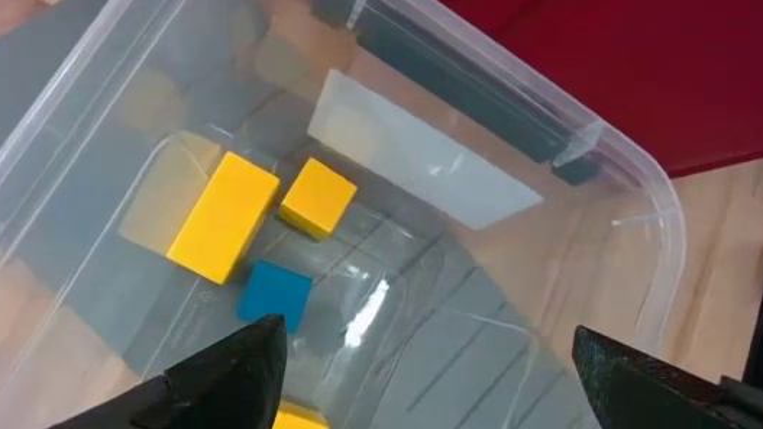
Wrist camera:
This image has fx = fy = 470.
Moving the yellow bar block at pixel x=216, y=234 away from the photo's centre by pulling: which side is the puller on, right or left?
left

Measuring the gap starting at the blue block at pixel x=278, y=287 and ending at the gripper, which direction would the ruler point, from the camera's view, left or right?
right

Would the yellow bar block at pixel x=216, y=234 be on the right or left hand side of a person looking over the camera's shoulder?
left

